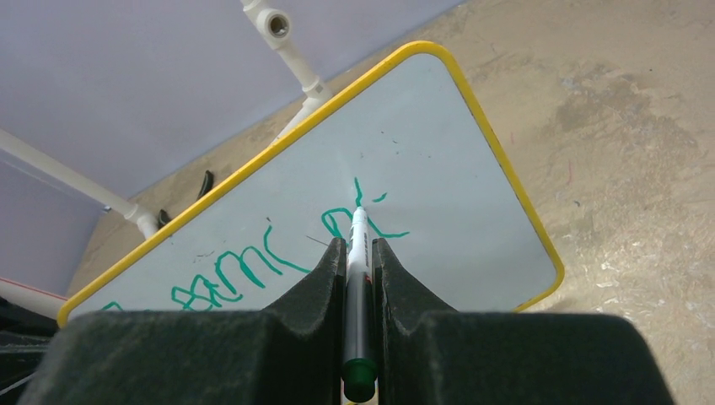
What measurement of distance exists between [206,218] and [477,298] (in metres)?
0.188

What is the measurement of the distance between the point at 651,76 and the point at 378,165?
31.6cm

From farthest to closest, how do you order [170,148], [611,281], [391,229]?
1. [170,148]
2. [611,281]
3. [391,229]

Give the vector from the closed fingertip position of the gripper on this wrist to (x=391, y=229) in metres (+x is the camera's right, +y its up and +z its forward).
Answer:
(0.019, 0.013, 0.081)

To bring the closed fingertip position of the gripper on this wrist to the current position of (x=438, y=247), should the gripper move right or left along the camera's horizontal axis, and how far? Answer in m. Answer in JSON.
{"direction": "right", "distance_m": 0.050}

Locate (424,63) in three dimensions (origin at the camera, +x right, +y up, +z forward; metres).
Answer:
(0.031, 0.074, 0.187)

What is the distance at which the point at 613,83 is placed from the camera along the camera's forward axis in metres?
0.361

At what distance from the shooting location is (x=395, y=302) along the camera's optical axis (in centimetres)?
9.1

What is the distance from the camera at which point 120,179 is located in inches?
32.83

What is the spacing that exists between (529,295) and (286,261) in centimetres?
17.5

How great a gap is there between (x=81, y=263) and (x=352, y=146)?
84.2 cm

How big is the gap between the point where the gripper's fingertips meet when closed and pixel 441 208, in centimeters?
9.5

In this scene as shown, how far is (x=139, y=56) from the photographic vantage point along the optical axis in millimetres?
622

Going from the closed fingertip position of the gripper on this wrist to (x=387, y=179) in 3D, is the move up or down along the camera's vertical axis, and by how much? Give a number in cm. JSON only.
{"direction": "up", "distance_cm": 4.3}

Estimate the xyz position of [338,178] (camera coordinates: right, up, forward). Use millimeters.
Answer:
(-15, 17, 211)

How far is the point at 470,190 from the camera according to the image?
22.1 centimetres

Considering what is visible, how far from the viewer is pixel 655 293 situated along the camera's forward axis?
0.849 feet

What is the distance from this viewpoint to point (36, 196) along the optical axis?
2.573ft

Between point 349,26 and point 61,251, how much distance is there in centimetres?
76.7

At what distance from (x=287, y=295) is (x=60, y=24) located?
73.1cm

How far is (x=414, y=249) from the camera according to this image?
238mm

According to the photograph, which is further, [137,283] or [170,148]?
[170,148]

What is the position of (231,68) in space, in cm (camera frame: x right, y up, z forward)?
(-23.7, 24.7, 64.8)

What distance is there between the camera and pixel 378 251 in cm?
13.3

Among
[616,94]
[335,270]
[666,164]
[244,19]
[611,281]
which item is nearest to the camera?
[335,270]

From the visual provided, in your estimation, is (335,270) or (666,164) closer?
(335,270)

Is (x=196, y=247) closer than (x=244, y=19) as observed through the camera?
Yes
